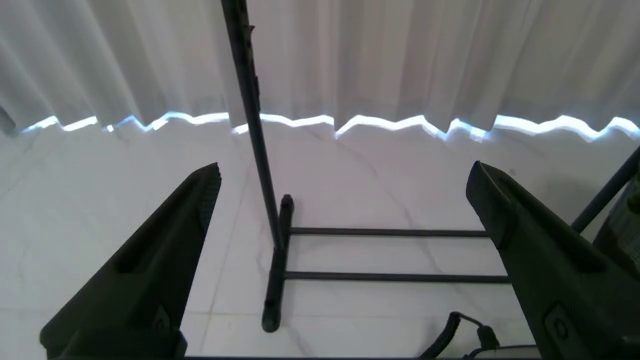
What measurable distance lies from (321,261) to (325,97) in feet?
2.21

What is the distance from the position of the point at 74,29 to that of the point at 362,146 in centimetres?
108.9

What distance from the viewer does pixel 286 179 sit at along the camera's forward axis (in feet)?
3.68

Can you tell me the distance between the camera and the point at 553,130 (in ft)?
4.24

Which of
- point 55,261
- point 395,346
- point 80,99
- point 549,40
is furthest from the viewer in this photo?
point 80,99

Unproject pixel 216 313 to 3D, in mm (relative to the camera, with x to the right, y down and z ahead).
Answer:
(-245, 327, 784)

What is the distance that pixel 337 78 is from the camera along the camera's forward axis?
3.821 ft

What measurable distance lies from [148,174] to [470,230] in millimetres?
1082

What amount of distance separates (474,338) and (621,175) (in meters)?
0.46

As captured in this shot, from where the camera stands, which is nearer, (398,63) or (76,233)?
(76,233)

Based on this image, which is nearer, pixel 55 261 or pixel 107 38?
pixel 55 261

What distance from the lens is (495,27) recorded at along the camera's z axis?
41.82 inches

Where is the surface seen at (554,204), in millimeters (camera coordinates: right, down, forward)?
(747, 79, 1007)

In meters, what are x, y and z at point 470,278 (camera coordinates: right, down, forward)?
(0.395, 0.255, 0.827)

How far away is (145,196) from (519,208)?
1132 mm

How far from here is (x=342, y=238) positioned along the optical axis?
93.4cm

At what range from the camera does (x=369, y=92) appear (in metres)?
1.27

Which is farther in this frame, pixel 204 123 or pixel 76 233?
pixel 204 123

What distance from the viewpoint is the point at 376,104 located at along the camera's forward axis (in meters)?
1.30

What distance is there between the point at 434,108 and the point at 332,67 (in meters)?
0.44

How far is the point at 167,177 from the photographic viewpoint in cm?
113.4

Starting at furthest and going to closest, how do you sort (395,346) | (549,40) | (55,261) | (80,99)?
(80,99) > (549,40) > (55,261) > (395,346)

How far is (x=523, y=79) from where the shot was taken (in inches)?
47.25
